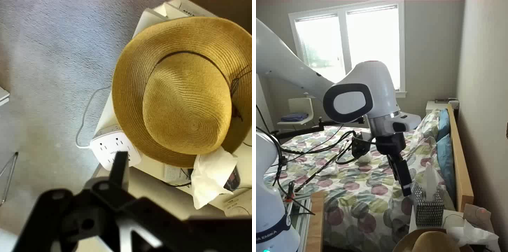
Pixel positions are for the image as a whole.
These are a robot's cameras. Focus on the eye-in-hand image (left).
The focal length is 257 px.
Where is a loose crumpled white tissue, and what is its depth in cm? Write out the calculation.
Location: (213, 175)
Opposite edges: (190, 174), (226, 182)
Apparent size = sqrt((226 - 190)^2 + (182 - 174)^2) = 37 px
Actual size ≈ 7.4 cm
Distance = focal length * actual size / apparent size = 257 * 7.4 / 37 = 51.4 cm
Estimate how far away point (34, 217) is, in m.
0.095
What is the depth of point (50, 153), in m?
1.601
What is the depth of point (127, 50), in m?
0.482
